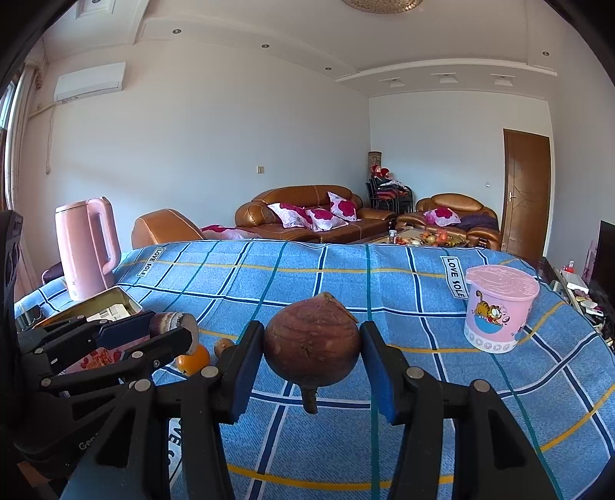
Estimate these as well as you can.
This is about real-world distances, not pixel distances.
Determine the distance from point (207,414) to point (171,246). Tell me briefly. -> About 53.3cm.
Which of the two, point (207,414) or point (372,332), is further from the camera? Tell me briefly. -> Point (372,332), by depth.
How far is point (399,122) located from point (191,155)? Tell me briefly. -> roughly 360.3cm
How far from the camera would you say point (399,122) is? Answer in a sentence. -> It's about 358.3cm away.
